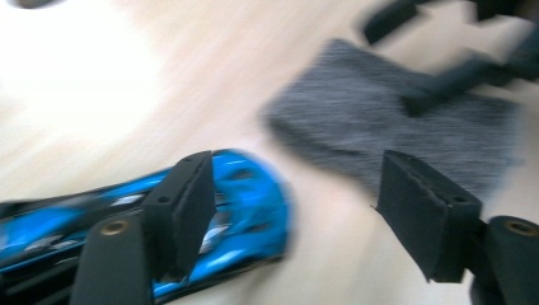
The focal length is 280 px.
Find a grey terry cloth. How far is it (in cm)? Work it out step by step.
Pixel: (337, 118)
Endpoints: (286, 90), (503, 170)
Size in the image = √((503 − 286)² + (170 − 90)²) = 231 px
Actual size ≈ 16.3 cm
Distance = focal length × actual size / size in the image = 280 × 16.3 / 231 = 19.8 cm
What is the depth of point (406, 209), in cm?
7.6
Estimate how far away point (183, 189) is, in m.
0.08
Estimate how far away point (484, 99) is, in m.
0.21
